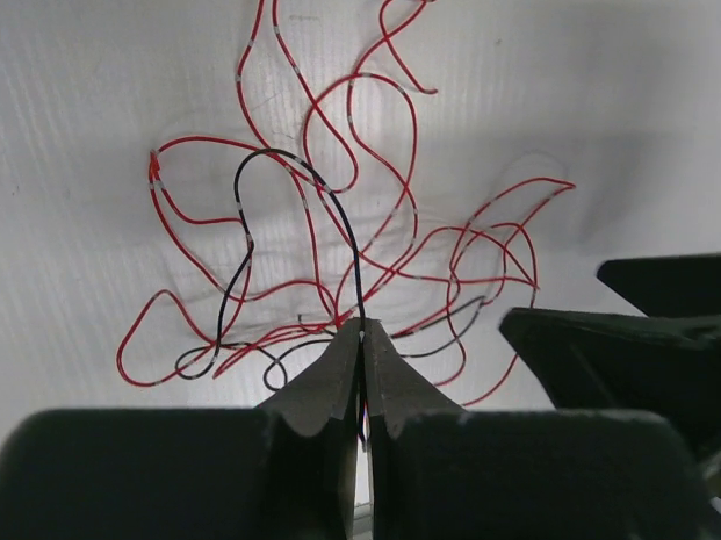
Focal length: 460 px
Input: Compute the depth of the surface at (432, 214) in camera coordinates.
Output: 0.221 meters
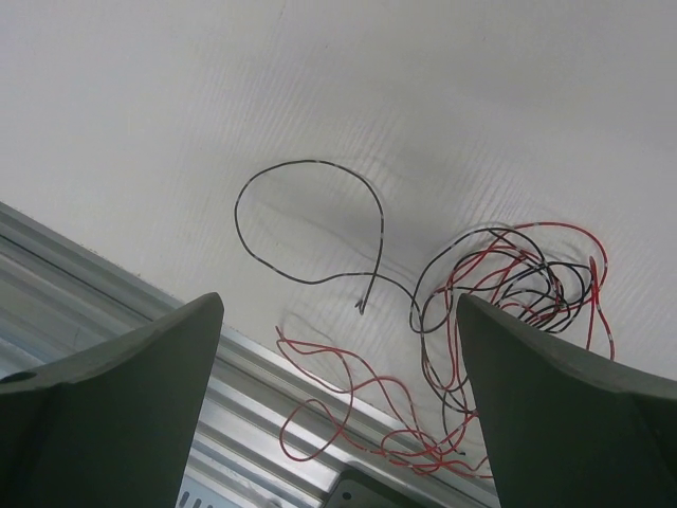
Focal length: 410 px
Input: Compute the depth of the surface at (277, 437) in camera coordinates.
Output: 0.300 meters
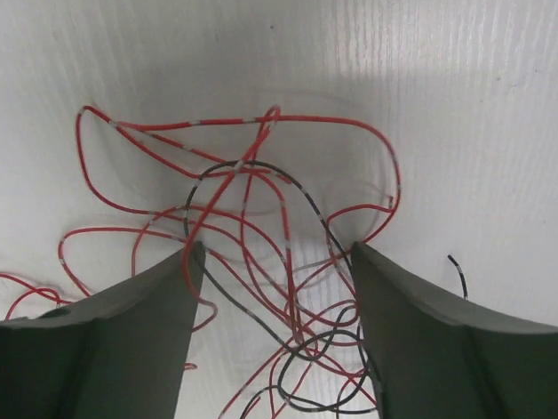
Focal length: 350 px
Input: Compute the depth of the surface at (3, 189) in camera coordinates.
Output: 0.140 meters
